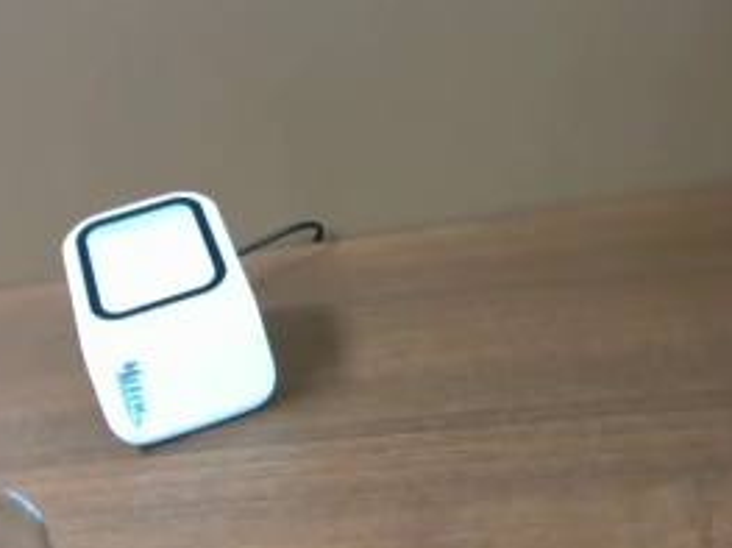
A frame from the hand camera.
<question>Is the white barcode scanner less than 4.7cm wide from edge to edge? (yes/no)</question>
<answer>No.</answer>
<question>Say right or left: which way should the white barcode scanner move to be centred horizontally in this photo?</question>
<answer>Right.</answer>
